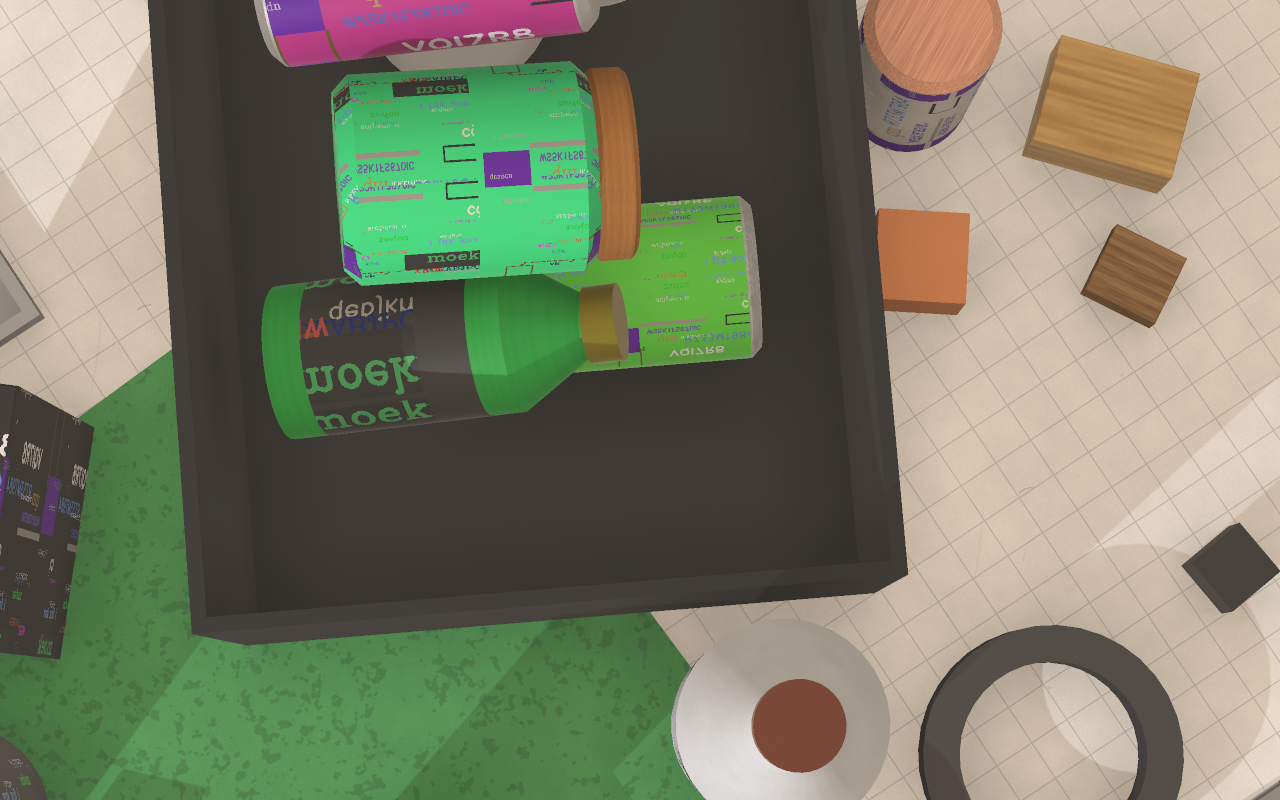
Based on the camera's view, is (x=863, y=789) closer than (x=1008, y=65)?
Yes

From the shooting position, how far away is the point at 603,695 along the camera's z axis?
1352 mm

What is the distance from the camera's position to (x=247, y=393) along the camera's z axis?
1361 millimetres

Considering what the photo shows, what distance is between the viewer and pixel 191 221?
123.8 cm

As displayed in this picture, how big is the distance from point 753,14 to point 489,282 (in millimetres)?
205

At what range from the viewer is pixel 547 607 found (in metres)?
1.213

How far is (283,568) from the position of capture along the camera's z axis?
1.354 metres

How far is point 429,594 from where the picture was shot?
4.439ft

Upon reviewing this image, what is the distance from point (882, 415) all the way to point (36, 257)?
0.390 m

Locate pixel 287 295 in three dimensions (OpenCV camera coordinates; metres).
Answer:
(-0.136, -0.040, 1.265)

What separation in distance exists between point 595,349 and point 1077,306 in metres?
0.233

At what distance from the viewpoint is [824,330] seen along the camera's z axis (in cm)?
136.4

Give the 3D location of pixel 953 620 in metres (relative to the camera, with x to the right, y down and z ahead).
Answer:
(0.130, 0.091, 1.357)

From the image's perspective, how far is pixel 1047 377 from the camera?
136.7cm

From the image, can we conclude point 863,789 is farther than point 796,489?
No

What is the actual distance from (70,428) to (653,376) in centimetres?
24.0
